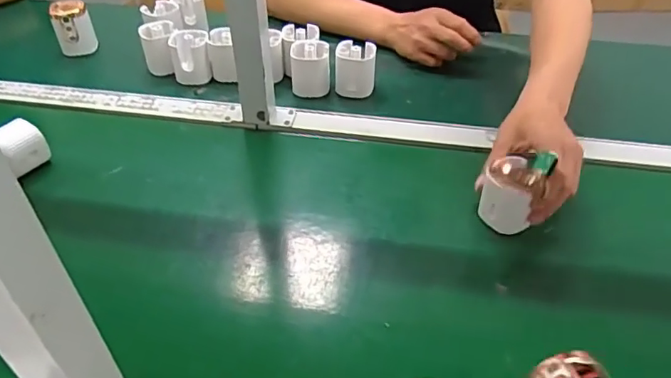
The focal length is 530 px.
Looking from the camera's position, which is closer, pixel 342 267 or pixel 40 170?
pixel 342 267

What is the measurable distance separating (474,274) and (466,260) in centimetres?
1.8

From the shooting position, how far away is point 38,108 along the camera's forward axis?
2.206 feet

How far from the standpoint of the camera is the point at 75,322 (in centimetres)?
31.6

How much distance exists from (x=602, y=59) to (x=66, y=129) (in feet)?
2.726

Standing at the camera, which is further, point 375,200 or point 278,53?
point 278,53

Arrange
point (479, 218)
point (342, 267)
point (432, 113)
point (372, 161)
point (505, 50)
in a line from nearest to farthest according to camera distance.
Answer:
1. point (342, 267)
2. point (479, 218)
3. point (372, 161)
4. point (432, 113)
5. point (505, 50)

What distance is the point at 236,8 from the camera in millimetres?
607

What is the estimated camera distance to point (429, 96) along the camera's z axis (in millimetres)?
776

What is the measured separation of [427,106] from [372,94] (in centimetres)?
8.3

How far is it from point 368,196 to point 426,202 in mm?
68

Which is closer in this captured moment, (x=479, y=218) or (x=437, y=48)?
(x=479, y=218)

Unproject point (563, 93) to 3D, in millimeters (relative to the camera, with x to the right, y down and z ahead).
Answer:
(274, -115, 641)

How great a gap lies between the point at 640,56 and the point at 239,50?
66.2cm

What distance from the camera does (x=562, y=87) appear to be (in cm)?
64.6

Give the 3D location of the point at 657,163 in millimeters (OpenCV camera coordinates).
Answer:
(424, -34, 705)

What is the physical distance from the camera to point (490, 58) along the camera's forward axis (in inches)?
33.21

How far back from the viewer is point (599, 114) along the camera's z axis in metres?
0.823

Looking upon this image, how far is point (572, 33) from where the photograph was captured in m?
0.686

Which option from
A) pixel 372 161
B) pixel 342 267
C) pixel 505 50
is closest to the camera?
pixel 342 267

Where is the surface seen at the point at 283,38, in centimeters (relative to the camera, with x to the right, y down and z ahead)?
(-7.7, -22.4, 78.3)

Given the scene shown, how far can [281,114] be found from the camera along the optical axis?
2.425 feet

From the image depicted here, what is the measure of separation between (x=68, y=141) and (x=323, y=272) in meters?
0.384
